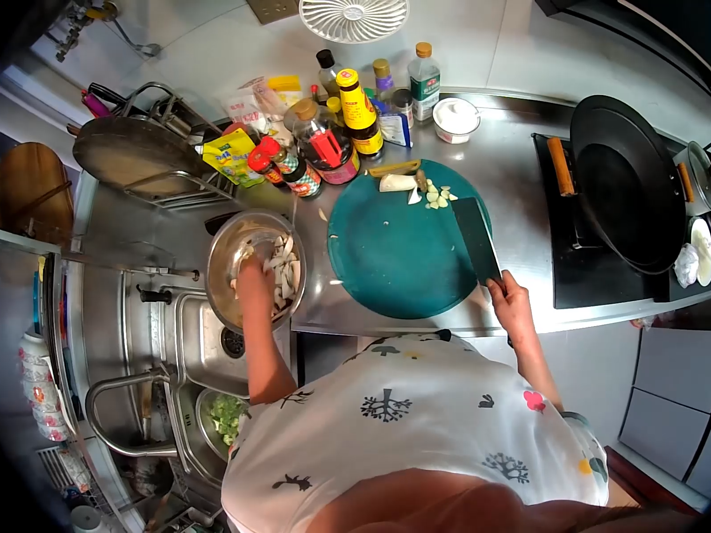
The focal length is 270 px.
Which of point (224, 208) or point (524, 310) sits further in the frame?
point (224, 208)

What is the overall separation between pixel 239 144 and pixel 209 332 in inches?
24.35

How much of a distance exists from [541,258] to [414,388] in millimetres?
453

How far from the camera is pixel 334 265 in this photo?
1.996 ft

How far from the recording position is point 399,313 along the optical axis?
22.72 inches

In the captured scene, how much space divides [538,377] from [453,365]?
194 millimetres

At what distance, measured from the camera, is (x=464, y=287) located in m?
0.54

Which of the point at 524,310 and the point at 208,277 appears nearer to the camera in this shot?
the point at 524,310

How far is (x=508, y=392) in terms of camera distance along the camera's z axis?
0.25 m

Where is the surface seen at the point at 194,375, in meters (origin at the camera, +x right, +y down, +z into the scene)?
(-0.570, 0.389, 0.786)

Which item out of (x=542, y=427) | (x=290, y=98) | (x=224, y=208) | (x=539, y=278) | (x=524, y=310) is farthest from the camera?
(x=224, y=208)

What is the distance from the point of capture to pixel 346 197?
2.025ft

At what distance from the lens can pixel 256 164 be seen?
54.2 cm

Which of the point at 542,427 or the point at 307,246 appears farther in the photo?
the point at 307,246

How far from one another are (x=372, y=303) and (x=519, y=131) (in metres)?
0.58

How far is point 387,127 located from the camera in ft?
1.78

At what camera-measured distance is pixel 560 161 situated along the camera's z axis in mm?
320

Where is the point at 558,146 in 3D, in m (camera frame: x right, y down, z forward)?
(0.330, -0.193, 0.322)

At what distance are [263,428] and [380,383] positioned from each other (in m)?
0.14

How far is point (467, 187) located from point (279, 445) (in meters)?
0.59

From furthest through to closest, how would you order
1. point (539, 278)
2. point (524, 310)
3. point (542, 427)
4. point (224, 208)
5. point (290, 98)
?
point (224, 208)
point (290, 98)
point (539, 278)
point (524, 310)
point (542, 427)

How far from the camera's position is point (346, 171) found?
57.1cm

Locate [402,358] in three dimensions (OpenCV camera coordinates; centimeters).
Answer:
(5.9, 11.8, 33.0)
